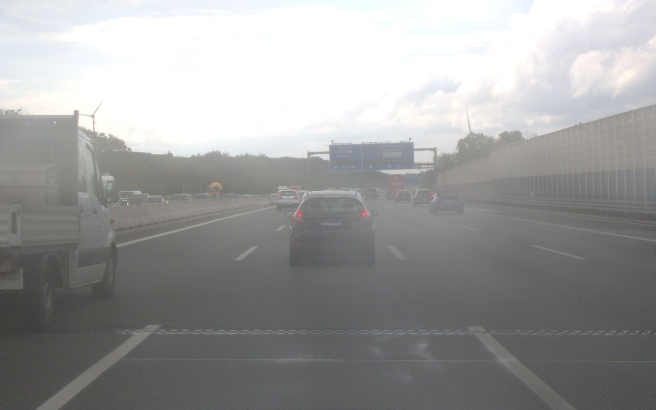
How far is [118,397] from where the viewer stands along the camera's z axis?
8.50 metres

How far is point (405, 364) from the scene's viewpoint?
9884 millimetres

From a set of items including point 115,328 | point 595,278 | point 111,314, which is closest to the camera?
point 115,328

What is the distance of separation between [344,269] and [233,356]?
1071 centimetres

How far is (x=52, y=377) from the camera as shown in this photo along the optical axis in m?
9.36

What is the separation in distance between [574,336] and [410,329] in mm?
1776

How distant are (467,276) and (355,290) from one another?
10.2 feet

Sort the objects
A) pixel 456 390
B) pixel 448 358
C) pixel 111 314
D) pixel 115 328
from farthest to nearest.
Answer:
pixel 111 314, pixel 115 328, pixel 448 358, pixel 456 390

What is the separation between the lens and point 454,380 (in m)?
9.14

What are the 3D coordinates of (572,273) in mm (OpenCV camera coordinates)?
(4271, 1242, 20241)

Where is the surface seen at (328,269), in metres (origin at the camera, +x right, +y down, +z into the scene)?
(0.05, 1.23, 21.24)

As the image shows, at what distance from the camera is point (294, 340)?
38.1ft

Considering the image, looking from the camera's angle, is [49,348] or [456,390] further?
[49,348]

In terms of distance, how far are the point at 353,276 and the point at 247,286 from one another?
2440mm

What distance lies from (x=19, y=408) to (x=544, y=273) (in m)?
13.4

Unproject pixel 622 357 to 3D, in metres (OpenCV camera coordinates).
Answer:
(2.68, 1.41, 10.57)

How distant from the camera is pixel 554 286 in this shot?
17677 mm

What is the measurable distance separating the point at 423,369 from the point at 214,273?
10.9m

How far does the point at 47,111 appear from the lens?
11952 millimetres

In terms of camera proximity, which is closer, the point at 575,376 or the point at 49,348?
the point at 575,376

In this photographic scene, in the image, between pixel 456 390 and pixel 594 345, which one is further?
pixel 594 345

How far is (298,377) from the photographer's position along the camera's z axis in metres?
9.44

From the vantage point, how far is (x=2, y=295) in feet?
33.4
